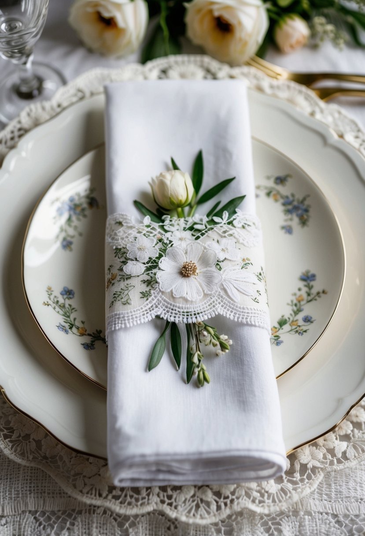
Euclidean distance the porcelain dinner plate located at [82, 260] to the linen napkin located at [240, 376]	126 mm
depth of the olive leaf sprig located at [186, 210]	440 mm
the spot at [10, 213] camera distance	458 mm
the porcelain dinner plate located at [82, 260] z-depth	446 mm
